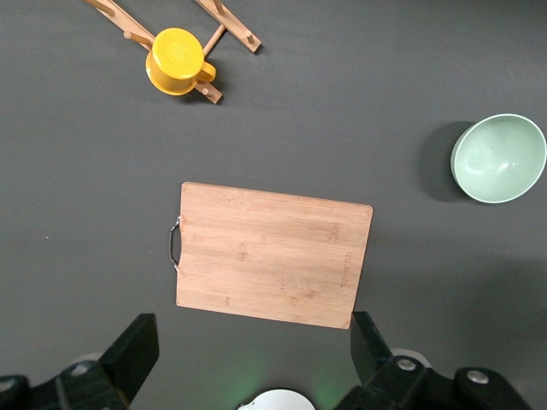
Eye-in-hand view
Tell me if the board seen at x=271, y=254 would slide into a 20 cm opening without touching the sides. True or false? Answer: False.
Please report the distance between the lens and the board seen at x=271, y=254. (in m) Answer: 0.590 m.
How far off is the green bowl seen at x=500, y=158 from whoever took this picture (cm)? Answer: 53.2 cm.
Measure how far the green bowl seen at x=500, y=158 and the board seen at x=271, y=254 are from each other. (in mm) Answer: 410 mm.
